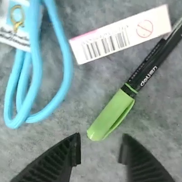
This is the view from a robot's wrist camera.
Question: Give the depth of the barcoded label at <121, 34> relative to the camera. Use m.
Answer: 0.122 meters

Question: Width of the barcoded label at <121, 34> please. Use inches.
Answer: 0.6 inches

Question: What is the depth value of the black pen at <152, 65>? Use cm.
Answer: 13.6 centimeters

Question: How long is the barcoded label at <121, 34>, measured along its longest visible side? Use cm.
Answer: 6.1 centimeters

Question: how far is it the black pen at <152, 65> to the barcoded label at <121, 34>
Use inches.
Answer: 1.2 inches

